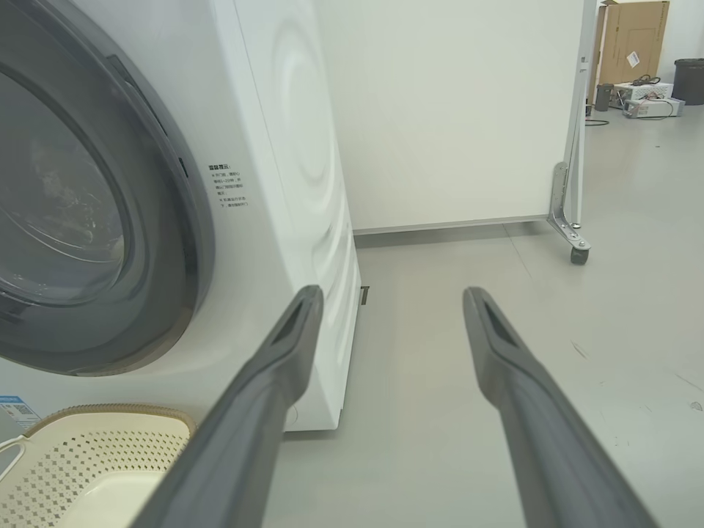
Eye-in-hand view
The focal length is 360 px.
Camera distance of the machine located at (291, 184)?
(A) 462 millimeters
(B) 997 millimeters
(A) 462 millimeters
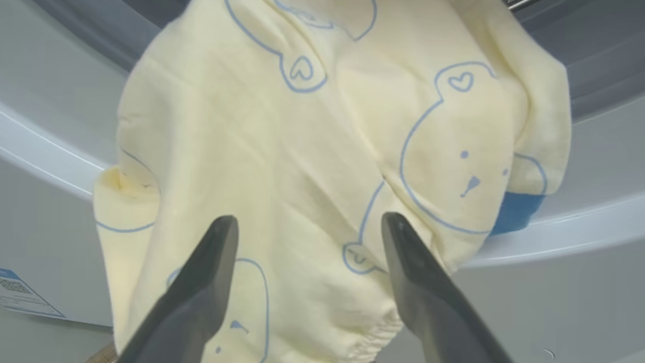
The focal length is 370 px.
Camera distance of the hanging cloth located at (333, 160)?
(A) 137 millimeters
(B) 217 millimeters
(A) 137 millimeters
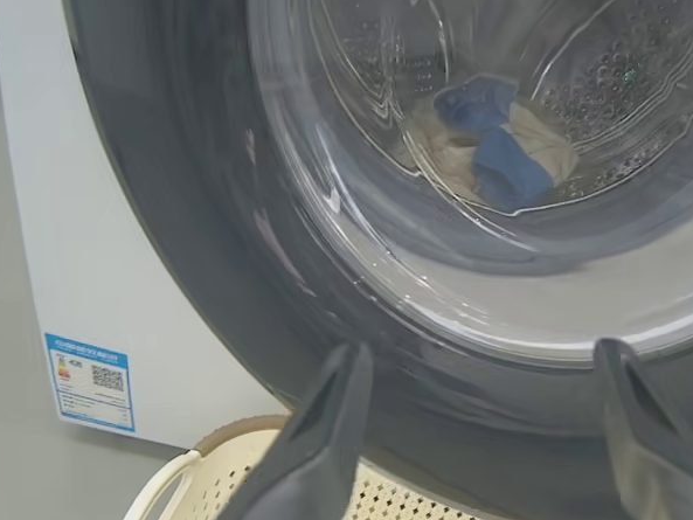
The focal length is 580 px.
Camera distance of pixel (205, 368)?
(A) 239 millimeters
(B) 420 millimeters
(B) 420 millimeters
